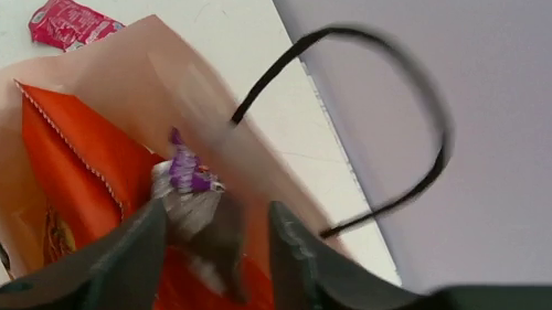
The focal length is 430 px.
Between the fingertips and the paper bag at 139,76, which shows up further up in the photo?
The paper bag at 139,76.
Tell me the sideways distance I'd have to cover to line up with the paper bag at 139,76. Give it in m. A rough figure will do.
0.04 m left.
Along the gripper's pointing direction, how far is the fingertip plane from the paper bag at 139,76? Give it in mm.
97 mm.
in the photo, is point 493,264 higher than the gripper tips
No.
